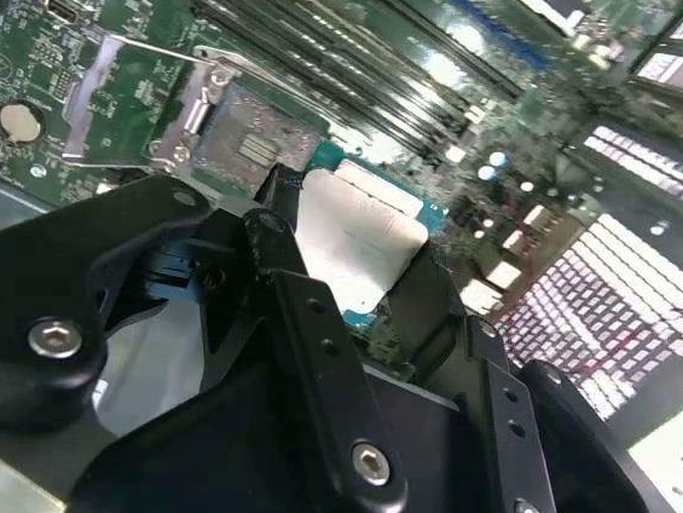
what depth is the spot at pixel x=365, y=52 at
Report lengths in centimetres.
24.0cm.
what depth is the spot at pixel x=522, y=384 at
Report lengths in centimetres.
10.4cm.
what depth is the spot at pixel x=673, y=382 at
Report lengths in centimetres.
17.6cm.
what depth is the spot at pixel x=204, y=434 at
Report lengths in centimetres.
6.5cm.
